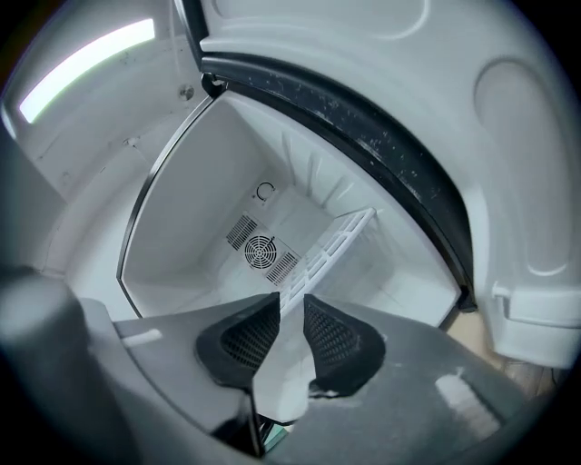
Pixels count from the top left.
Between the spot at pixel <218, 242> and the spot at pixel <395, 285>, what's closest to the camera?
The spot at pixel <395, 285>.

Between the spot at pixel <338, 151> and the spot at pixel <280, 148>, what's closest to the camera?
The spot at pixel <338, 151>.

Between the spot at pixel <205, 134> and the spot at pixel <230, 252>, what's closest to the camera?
The spot at pixel <205, 134>.

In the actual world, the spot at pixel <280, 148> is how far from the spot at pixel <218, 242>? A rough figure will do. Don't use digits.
Twenty-nine centimetres.

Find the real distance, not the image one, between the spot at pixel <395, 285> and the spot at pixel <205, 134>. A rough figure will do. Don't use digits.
Forty centimetres.

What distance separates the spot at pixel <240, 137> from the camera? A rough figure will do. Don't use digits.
Nineteen centimetres.

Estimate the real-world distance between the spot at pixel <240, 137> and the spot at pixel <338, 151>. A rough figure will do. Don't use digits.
Seventeen centimetres.

